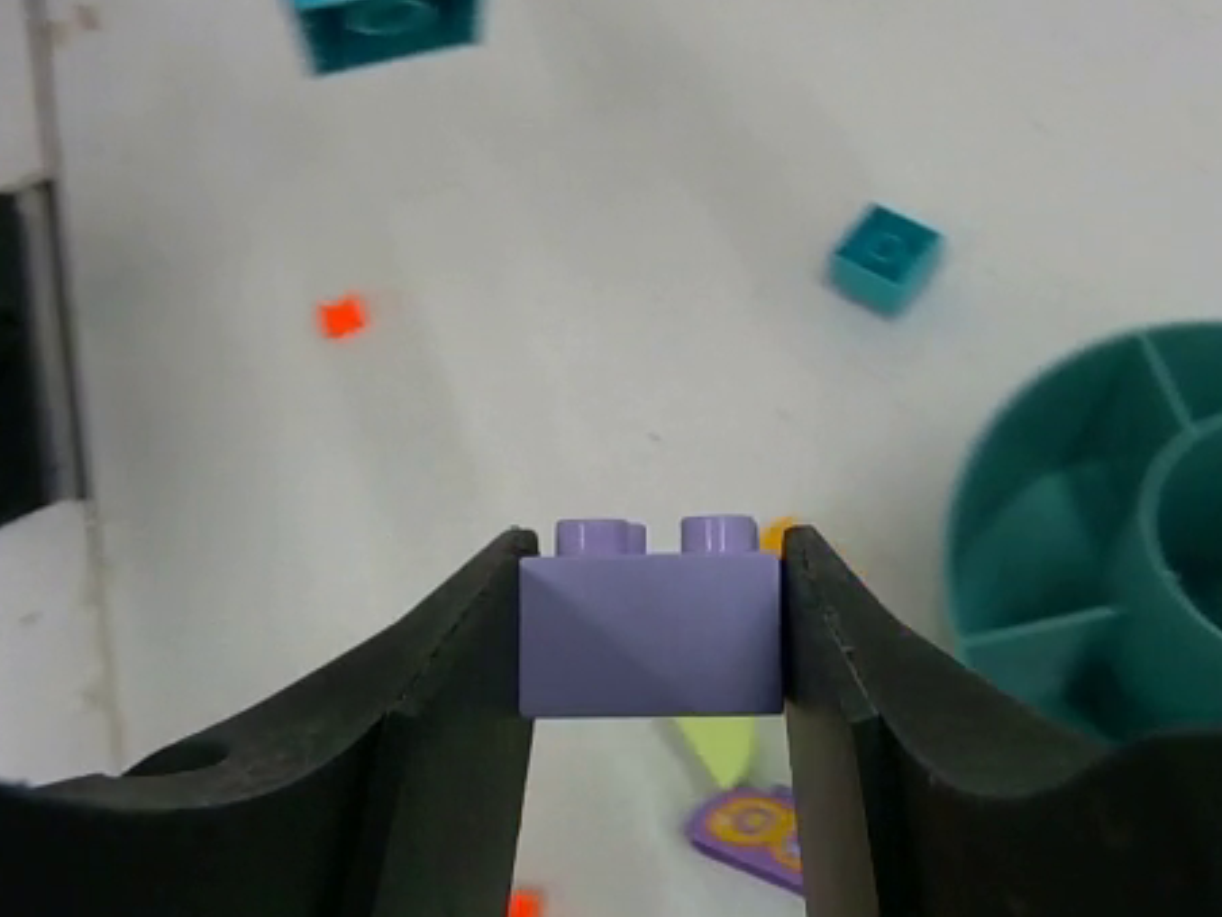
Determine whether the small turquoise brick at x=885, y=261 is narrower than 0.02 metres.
No.
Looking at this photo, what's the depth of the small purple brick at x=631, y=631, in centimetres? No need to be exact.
13 centimetres.
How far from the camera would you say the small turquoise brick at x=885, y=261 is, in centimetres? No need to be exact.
41 centimetres.
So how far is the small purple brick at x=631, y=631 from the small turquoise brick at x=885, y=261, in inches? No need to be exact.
12 inches.
